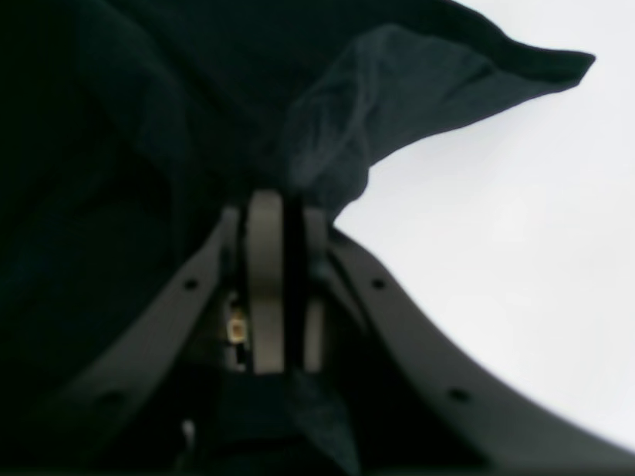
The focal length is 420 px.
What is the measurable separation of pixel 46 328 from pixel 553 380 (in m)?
0.23

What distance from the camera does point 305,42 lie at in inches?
7.34

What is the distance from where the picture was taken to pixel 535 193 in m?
0.22

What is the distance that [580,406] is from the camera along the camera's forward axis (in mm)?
211

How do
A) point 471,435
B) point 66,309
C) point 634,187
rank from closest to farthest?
point 471,435 → point 66,309 → point 634,187

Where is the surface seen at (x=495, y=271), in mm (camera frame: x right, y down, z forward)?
(87, 16, 215)

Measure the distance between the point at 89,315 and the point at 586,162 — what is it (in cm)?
24.5

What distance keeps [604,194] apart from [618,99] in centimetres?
5.0

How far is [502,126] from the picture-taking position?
0.730 ft

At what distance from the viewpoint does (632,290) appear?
219 mm

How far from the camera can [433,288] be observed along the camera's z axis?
21.3cm

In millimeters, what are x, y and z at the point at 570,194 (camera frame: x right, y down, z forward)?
(126, -22, 222)

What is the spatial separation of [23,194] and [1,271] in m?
0.03

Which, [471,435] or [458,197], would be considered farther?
[458,197]

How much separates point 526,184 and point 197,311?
19.7 centimetres

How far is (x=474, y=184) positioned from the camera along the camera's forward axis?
219mm

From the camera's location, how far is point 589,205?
222 mm

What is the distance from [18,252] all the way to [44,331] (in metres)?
0.03

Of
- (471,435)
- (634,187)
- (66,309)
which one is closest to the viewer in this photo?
(471,435)

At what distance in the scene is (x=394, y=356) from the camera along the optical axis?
0.07 metres

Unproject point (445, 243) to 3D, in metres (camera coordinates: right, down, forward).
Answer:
(0.063, 0.003, 0.215)

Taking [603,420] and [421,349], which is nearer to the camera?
[421,349]

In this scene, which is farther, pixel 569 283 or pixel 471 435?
pixel 569 283
